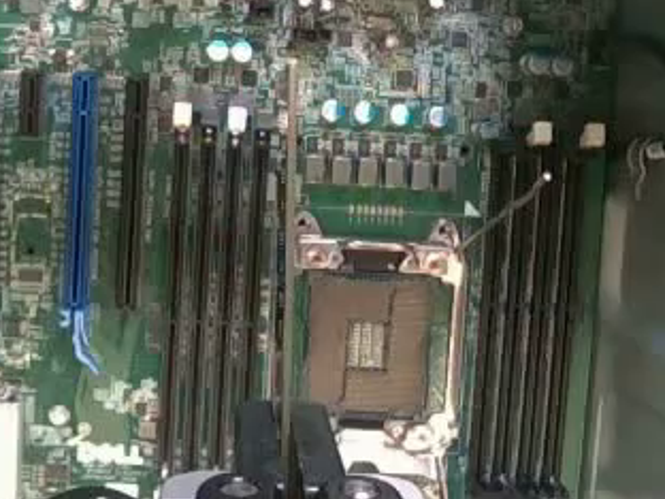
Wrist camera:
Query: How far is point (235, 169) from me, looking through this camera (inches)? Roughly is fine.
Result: 13 inches.
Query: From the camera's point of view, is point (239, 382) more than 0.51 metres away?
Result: No.
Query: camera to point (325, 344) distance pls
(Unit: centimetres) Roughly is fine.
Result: 34 centimetres.
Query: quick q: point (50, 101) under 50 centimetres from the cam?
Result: Yes.
